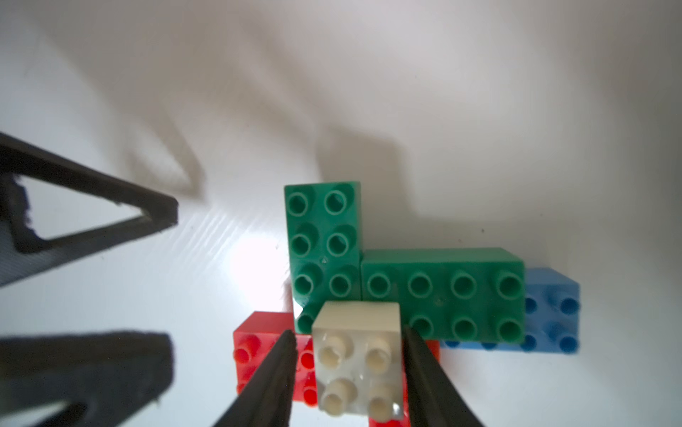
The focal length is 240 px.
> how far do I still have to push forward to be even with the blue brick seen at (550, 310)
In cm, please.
1.6 cm
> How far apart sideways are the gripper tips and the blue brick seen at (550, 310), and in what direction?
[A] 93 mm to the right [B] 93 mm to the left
A
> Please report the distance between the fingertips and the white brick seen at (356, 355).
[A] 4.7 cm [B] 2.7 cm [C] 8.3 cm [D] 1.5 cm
D
